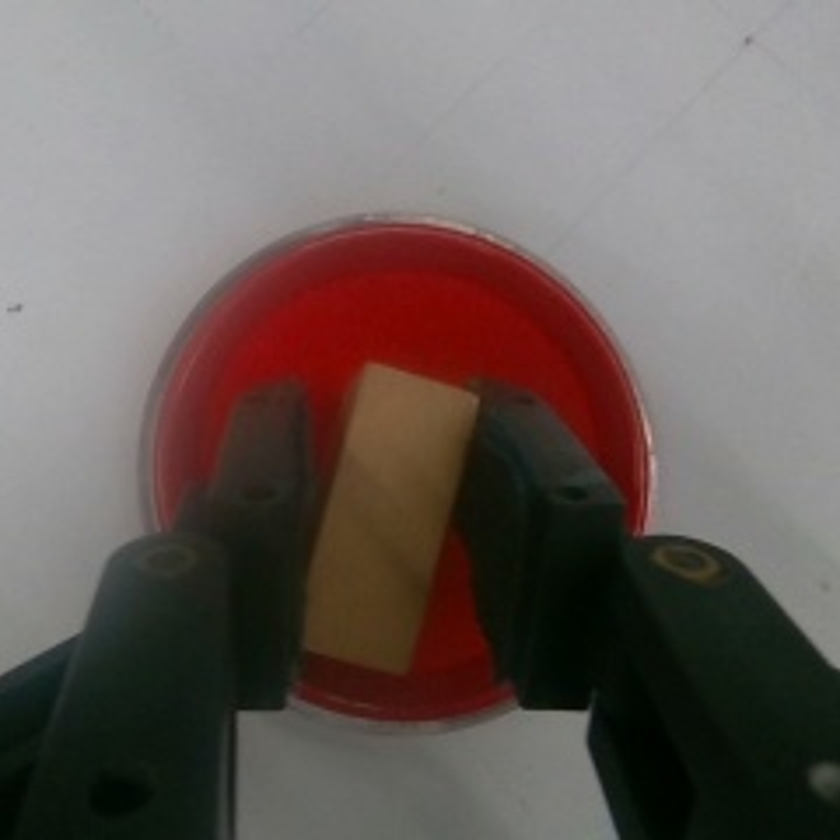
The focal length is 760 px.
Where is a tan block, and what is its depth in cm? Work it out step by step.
Location: (386, 516)
Edges: (352, 662), (421, 376)
Size in pixels = sqrt((421 - 352)^2 + (662 - 376)^2) = 294 px
Actual size ≈ 3.6 cm
Depth = focal length * actual size / size in pixels = 760 * 3.6 / 294 = 9.3 cm
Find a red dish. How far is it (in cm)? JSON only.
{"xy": [393, 316], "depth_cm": 12.1}
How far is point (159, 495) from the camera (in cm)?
11.5
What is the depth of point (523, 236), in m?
0.136
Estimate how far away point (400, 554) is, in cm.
9.2
